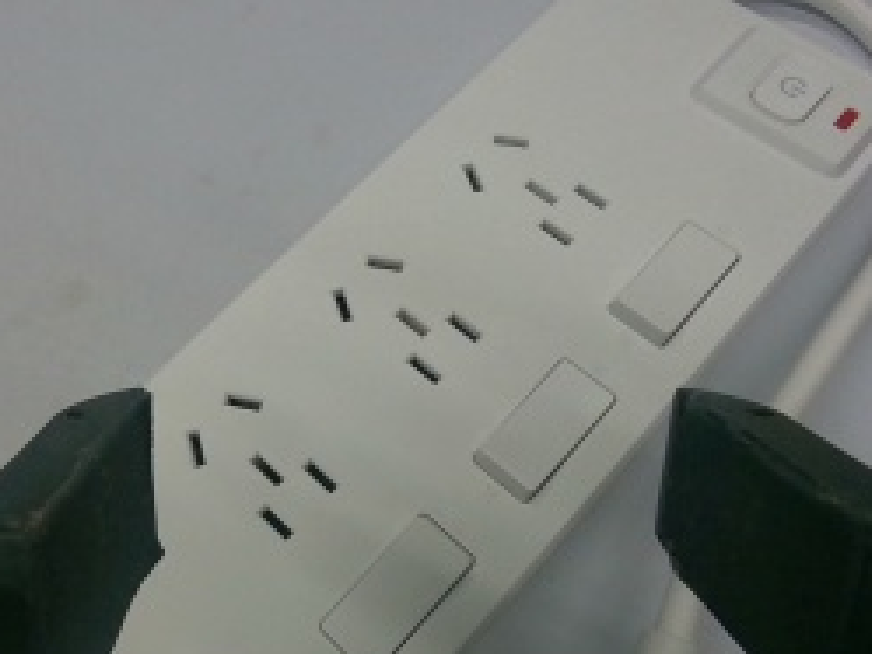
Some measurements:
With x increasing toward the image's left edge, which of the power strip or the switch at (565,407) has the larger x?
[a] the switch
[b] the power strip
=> [b] the power strip
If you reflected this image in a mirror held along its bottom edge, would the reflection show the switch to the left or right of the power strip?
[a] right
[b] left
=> [a] right
